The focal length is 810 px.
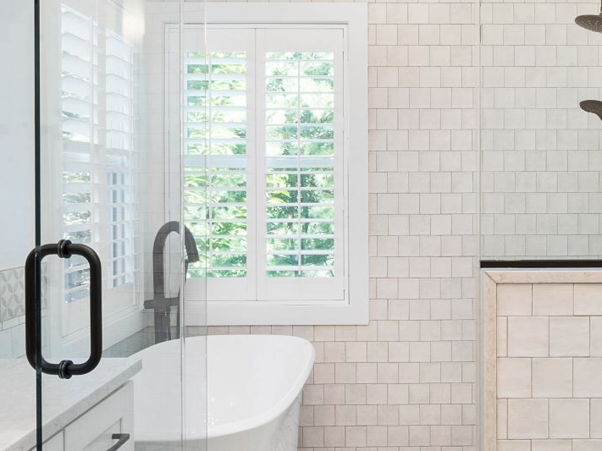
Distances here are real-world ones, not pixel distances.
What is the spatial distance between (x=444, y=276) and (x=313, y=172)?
0.81 meters

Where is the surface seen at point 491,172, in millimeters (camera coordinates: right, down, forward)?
(514, -144, 2099)

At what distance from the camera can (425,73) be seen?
3819 millimetres

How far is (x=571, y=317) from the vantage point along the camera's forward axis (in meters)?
1.98

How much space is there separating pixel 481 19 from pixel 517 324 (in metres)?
0.82

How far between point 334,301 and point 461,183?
0.84 metres

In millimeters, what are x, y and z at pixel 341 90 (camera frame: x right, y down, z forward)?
(210, -656, 3864)

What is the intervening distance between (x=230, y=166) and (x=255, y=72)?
1.54ft

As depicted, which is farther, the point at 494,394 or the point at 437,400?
the point at 437,400

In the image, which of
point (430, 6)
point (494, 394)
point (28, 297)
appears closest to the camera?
point (28, 297)

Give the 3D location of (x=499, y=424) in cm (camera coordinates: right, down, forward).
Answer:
(51, 50, 202)

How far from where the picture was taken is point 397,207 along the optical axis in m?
3.87

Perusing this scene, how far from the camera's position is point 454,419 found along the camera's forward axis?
3851mm

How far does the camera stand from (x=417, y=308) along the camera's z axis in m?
3.87

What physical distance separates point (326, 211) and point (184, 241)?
190cm

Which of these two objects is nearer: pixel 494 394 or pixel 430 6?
pixel 494 394

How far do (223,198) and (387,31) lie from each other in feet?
3.71

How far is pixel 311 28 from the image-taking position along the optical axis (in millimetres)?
3878

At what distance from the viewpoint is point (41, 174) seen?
1.30 metres

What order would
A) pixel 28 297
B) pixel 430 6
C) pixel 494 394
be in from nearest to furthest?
pixel 28 297
pixel 494 394
pixel 430 6

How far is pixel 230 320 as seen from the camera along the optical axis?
13.0ft

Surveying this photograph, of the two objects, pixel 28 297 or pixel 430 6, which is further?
pixel 430 6

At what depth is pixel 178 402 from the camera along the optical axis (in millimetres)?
2003
